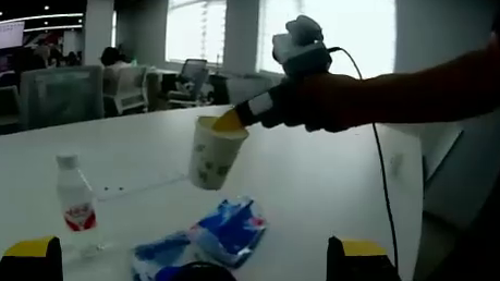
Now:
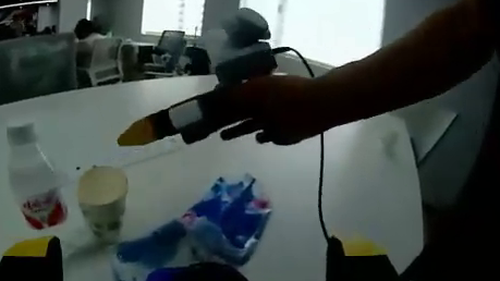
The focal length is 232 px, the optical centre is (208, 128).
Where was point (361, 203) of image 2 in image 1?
[353, 221]
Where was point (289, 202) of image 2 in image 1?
[284, 219]
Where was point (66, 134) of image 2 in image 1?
[95, 158]
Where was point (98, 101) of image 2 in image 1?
[124, 130]
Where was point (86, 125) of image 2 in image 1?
[113, 151]
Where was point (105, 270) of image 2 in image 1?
[123, 267]
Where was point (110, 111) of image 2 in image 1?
[134, 139]
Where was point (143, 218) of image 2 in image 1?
[158, 229]
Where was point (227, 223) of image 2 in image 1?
[224, 235]
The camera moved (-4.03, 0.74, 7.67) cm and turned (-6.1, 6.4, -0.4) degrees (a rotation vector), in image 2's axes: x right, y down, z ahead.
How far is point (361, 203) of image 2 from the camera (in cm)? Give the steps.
Match in image 1: (353, 221)
Lens distortion: too large to triangulate
Depth by eye: about 36.7 cm
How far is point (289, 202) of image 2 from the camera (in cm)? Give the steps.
Match in image 1: (284, 219)
Lens distortion: too large to triangulate
Depth by eye: about 38.0 cm
